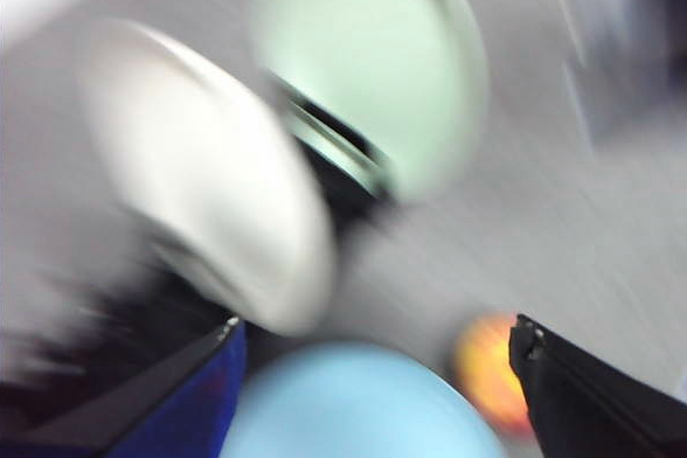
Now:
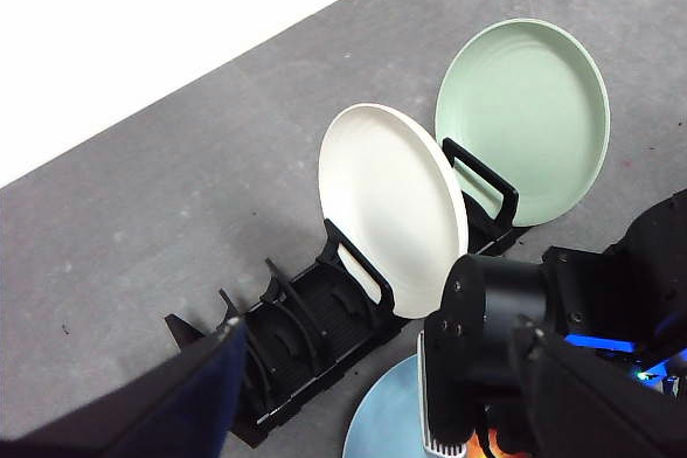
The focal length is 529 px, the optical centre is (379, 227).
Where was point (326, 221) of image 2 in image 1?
[145, 215]
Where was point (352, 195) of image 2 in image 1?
[178, 177]
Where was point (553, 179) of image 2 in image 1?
[426, 128]
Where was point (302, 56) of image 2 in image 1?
[122, 7]
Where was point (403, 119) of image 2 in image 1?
[203, 68]
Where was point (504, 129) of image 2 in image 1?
[363, 72]
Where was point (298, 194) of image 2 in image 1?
[126, 181]
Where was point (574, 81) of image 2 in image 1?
[435, 2]
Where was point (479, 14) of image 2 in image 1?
out of view
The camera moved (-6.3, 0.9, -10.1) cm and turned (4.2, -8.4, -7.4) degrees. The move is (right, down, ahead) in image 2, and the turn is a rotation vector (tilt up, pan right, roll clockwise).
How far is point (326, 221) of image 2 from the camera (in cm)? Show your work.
Same point in image 1: (145, 215)
Lens distortion: small
Without the rotation = (145, 215) rotated by (-4.2, 8.4, 7.4) degrees = (233, 230)
Shift in x = 233 − 326 = -93 px
Pixels from centre = 233 − 379 = -146 px
Depth = (focal length × move right − pixels from centre × move ahead) ÷ shift = (529 × (-6.3) − (-146) × (-10.1)) ÷ (-93) = (-3332.7 − 1474.6) ÷ (-93) = -4807.3 ÷ (-93) = 51.7 cm
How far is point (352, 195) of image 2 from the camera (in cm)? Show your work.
Same point in image 1: (178, 177)
Lens distortion: small
Without the rotation = (178, 177) rotated by (-4.2, 8.4, 7.4) degrees = (268, 198)
Shift in x = 268 − 352 = -84 px
Pixels from centre = 268 − 379 = -111 px
Depth = (focal length × move right − pixels from centre × move ahead) ÷ shift = (529 × (-6.3) − (-111) × (-10.1)) ÷ (-84) = (-3332.7 − 1121.1) ÷ (-84) = -4453.8 ÷ (-84) = 53.0 cm
